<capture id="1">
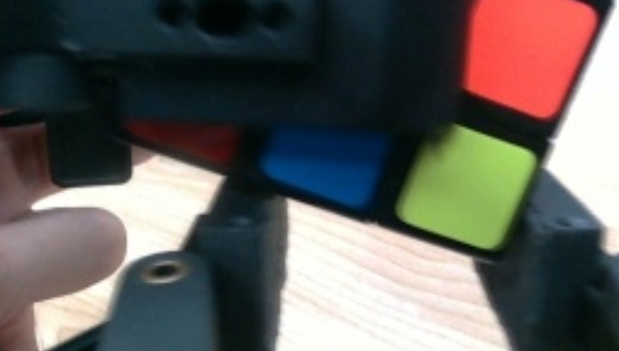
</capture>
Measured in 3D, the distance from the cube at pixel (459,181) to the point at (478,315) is 162 mm.
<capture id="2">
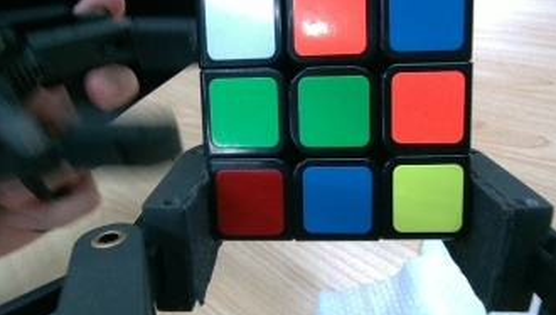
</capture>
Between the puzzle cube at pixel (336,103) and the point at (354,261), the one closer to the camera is the puzzle cube at pixel (336,103).
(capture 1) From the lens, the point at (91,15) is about 40 mm away.
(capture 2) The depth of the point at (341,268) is 217 mm.
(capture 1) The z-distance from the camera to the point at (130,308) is 78 mm.
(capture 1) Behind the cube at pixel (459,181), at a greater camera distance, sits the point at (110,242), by 27 mm.
